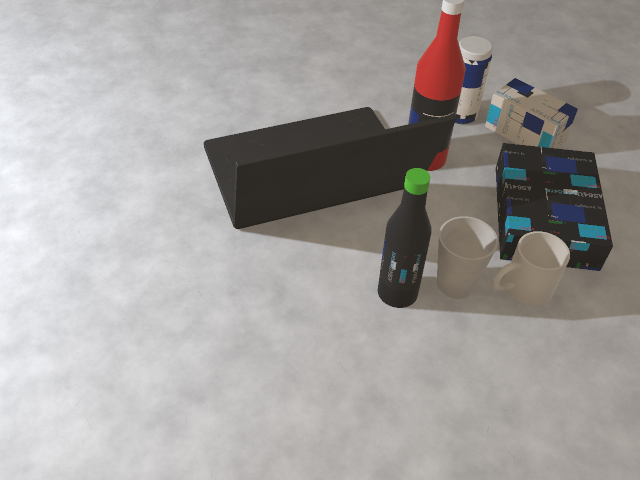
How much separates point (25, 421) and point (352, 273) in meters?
0.485

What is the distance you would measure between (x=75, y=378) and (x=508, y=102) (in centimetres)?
83.5

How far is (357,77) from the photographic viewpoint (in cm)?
135.7

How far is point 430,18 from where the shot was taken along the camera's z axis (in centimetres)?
151.3

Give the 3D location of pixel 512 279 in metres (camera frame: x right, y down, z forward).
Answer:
(0.279, 0.057, 0.980)

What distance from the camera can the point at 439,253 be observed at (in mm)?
950

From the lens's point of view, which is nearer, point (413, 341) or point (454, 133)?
point (413, 341)

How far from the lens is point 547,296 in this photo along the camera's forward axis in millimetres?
975

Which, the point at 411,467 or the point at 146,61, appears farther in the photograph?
the point at 146,61

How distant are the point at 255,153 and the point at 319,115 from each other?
0.551 feet

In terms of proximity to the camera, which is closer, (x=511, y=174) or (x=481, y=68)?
(x=511, y=174)

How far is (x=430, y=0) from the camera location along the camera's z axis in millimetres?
1566

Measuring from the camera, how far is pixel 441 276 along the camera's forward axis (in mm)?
974

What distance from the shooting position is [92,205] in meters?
1.103

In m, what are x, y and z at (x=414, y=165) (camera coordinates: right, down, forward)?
(0.149, -0.117, 1.066)

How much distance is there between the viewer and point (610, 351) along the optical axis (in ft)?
3.075

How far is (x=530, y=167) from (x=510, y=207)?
0.105 m
